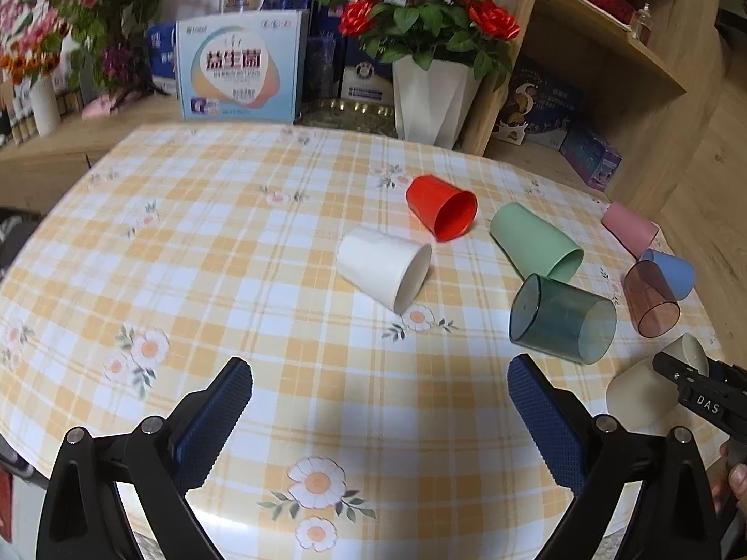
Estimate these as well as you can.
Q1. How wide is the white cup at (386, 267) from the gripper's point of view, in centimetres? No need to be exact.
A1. 5 cm

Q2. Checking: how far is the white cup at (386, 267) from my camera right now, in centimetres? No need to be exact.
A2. 25 cm

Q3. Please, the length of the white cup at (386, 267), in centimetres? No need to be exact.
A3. 8 cm

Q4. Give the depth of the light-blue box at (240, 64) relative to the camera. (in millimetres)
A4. 488 mm

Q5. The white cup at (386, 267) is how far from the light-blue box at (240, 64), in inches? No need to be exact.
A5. 21 in

